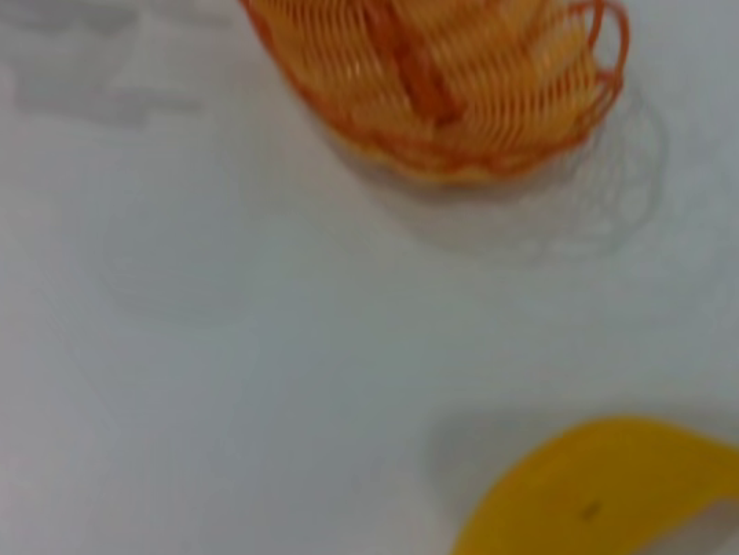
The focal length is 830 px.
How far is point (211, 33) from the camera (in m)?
0.354
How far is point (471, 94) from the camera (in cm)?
32.2
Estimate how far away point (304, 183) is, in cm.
30.7
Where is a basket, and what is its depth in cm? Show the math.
Position in the image: (428, 29)
Edges: (264, 46), (628, 46)
Apparent size = 628 − 264 = 364 px
True size ≈ 14.2 cm
Depth = focal length × true size ÷ apparent size = 830 × 14.2 ÷ 364 = 32.4 cm
